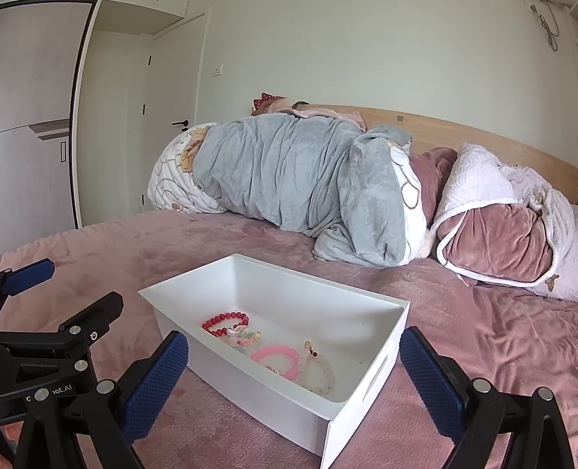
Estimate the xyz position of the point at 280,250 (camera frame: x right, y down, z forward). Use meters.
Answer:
(-0.023, 0.043, 0.735)

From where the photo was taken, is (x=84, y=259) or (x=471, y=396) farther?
(x=84, y=259)

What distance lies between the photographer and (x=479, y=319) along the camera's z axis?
1.469ft

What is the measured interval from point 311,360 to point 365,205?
398 millimetres

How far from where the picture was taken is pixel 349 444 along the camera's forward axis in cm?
18.9

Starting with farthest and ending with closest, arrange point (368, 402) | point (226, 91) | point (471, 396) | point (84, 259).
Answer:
1. point (226, 91)
2. point (84, 259)
3. point (368, 402)
4. point (471, 396)

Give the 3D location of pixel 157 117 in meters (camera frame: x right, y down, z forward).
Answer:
(-1.235, -1.125, 2.076)

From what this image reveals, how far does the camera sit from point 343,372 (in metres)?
0.296

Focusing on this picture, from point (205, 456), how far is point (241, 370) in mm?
113

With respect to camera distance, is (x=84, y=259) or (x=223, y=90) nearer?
(x=84, y=259)

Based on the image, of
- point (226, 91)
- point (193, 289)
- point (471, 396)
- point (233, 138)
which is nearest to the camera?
point (471, 396)

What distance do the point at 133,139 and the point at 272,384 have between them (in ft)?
9.221

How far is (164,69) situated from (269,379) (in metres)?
2.679

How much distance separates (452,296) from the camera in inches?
18.37

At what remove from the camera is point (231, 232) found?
0.829 metres

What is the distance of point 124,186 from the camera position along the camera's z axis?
2304mm

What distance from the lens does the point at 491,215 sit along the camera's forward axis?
1.916 feet

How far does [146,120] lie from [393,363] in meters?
2.791

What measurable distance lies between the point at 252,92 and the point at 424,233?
4.718 feet

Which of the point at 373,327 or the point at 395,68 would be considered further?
the point at 395,68

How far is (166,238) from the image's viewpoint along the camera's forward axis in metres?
0.734

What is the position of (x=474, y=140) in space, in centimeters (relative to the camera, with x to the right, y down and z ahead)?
(86.4, -46.5, 95.3)

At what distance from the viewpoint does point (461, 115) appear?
38.39 inches
